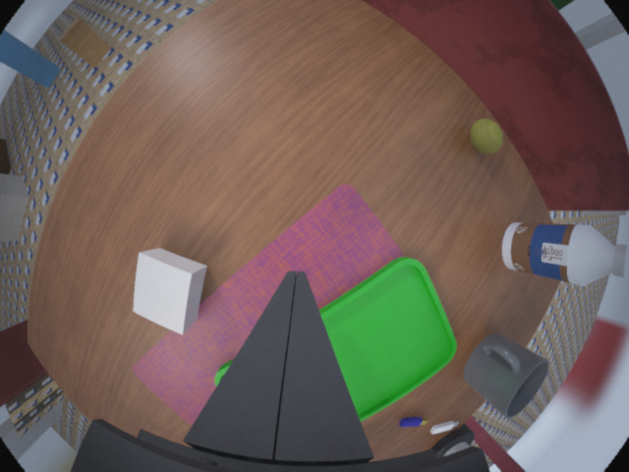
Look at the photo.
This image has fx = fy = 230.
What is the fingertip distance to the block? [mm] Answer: 103 mm.
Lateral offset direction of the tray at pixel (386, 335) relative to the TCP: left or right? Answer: Right.
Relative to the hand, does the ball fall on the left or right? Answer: Right.
